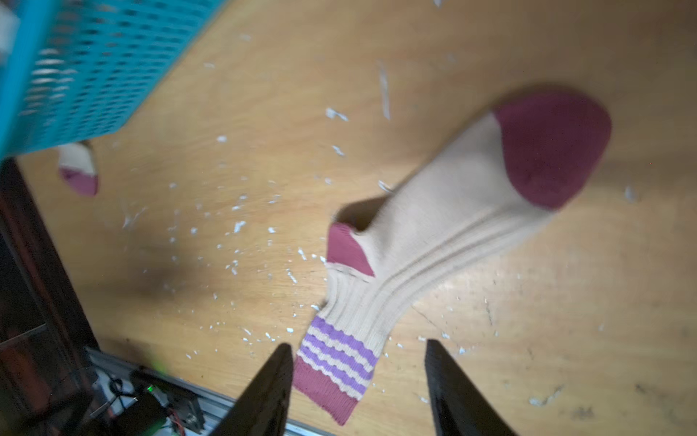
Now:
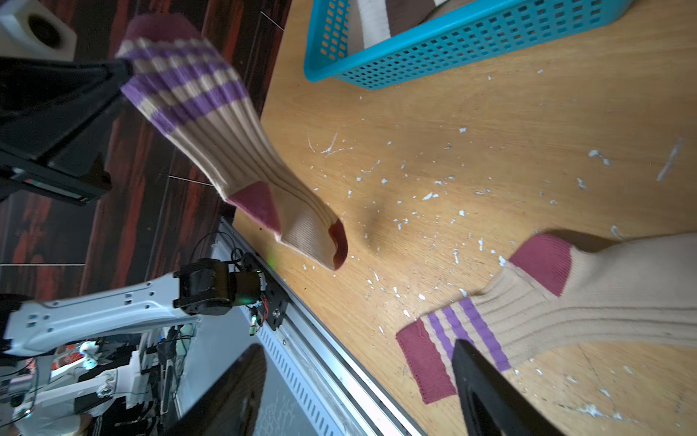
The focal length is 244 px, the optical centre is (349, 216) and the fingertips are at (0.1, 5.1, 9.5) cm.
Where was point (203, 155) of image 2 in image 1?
out of view
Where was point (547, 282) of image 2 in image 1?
[361, 267]
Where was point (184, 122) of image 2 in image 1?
out of view
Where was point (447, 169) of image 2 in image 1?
[235, 189]
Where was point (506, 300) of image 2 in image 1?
[343, 300]
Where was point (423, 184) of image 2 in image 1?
[226, 216]
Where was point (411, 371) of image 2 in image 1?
[317, 404]
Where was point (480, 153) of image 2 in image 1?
[250, 158]
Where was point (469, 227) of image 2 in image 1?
[284, 242]
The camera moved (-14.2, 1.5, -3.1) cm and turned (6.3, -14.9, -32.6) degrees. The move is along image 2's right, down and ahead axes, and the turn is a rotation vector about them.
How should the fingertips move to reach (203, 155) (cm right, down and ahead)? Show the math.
Same point in image 1: out of view, so can't triangulate
Estimated depth: about 17.2 cm
Right of the camera: about -10.3 cm
Down from the camera: about -4.0 cm
Offset = (right, down, depth) - fingertips = (-10.3, -4.0, 17.2) - (0.1, 5.1, 9.5) = (-10.4, -9.1, 7.7) cm
Between the fingers? no
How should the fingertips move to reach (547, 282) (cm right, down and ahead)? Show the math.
Same point in image 1: (361, 267)
Lens distortion: small
With the camera's turn undone = (361, 267) rotated by (-6.3, 14.9, 32.6) degrees = (385, 313)
Parallax in x = 385 - 547 = -162 px
Pixels from centre = 385 - 349 = 36 px
Depth = (focal length * move right - pixels from centre * move ahead) / parallax = (244 * (-14.2) - 36 * (-3.1)) / (-162) = (-3464.8 - (-111.6)) / (-162) = -3353.2 / (-162) = 20.7 cm
Right of the camera: about 16.8 cm
Down from the camera: about 5.2 cm
Offset = (right, down, depth) - fingertips = (16.8, 5.2, 20.7) - (0.1, 5.1, 9.5) = (16.7, 0.1, 11.2) cm
Between the fingers? no
